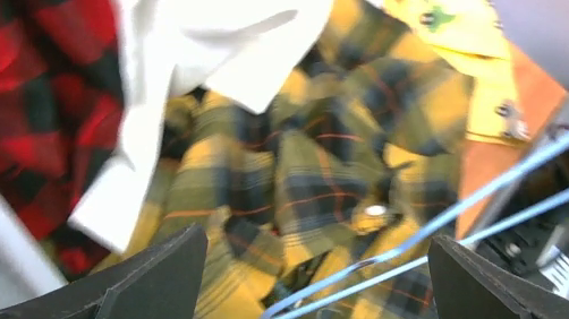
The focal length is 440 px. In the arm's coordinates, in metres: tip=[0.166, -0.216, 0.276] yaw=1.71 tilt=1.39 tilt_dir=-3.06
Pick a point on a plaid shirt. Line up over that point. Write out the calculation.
Plaid shirt: pixel (32, 31)
Going straight down, the gripper lands at: (263, 305)
Gap right in the picture: about -0.161 m
Gap up in the picture: about 0.162 m
Picture right, in the arm's axes = (cos(yaw), sin(yaw)) = (cos(1.71), sin(1.71)) = (-0.139, 0.990)
Picture up, in the arm's axes = (-sin(yaw), cos(yaw)) = (-0.990, -0.139)
Move = gap right * picture right + gap up * picture up = -0.161 * (-0.139, 0.990) + 0.162 * (-0.990, -0.139) = (-0.138, -0.182) m
Target = tip + move = (0.166, -0.216) + (-0.138, -0.182) = (0.028, -0.398) m
Distance to move = sqrt((-0.138)^2 + (-0.182)^2) = 0.228 m
Lined up to begin with (within 0.02 m)? 0.228 >= 0.02, so no
